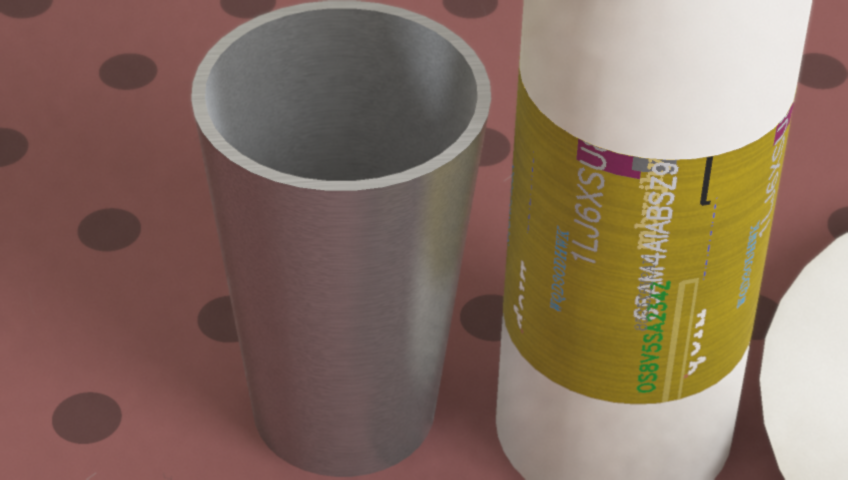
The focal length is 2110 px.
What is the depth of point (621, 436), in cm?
49.5
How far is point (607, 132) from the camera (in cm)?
43.5
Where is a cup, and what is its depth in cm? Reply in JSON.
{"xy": [342, 249], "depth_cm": 45.7}
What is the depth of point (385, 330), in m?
0.481
